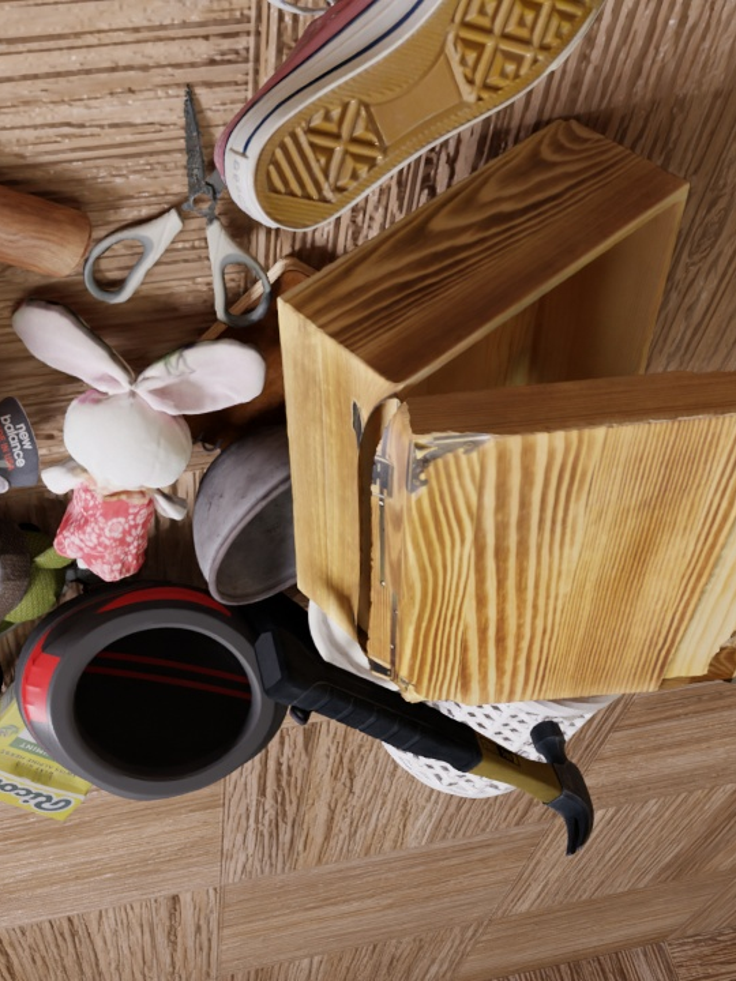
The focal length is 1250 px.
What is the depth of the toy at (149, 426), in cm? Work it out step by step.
Endpoints: (78, 317), (78, 565)
Actual span ≈ 15.9 cm
Span in pixels = 565 - 317 = 248 px
Depth = focal length × actual span / span in pixels = 1250 × 15.9 / 248 = 80.1 cm
